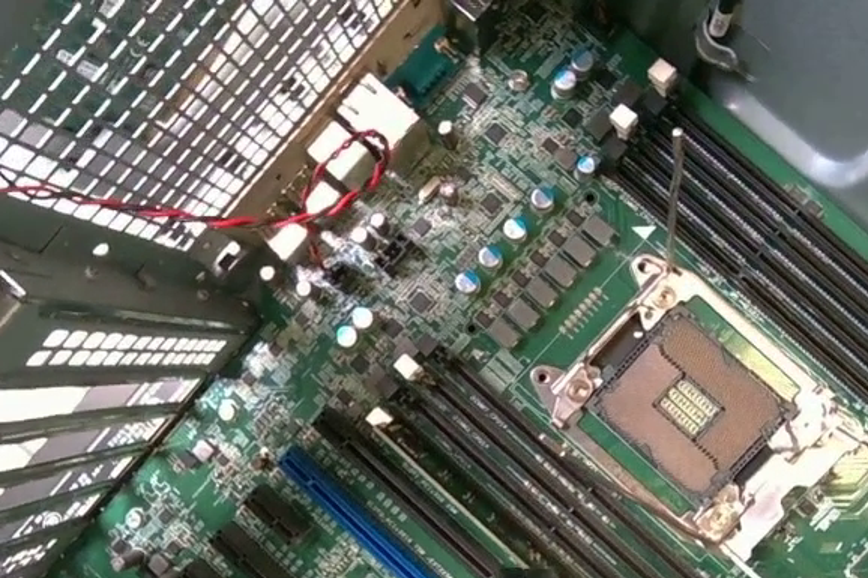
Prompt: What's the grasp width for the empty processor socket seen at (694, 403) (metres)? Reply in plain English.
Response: To fit around the empty processor socket seen at (694, 403), the fingers should spread 0.059 metres.

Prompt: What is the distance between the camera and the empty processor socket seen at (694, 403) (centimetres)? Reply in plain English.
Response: The empty processor socket seen at (694, 403) sits 22.1 centimetres from the camera.

